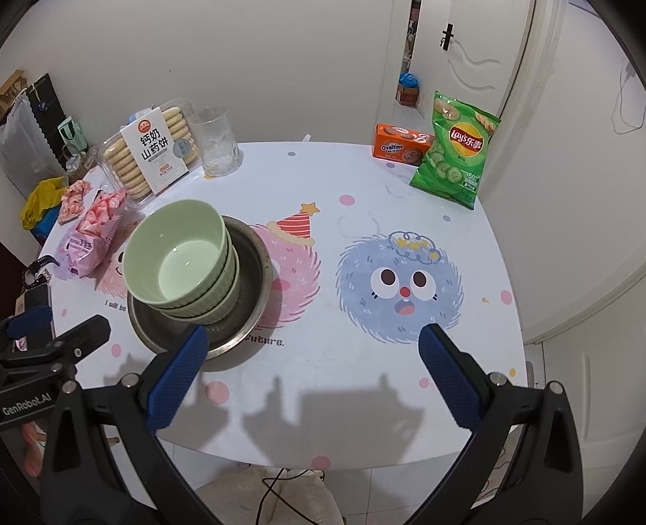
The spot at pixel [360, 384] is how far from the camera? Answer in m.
Estimated at 0.255 m.
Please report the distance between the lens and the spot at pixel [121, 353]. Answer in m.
0.244 m, roughly.
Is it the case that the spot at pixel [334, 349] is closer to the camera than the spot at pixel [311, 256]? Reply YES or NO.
YES
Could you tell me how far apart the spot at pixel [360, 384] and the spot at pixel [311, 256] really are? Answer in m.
Close to 0.177 m.
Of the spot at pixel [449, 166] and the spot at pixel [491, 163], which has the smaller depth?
I'd say the spot at pixel [449, 166].
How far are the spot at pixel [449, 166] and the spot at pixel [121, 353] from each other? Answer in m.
That's roughly 0.579 m.
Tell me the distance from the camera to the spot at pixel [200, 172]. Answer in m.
Around 0.422 m.
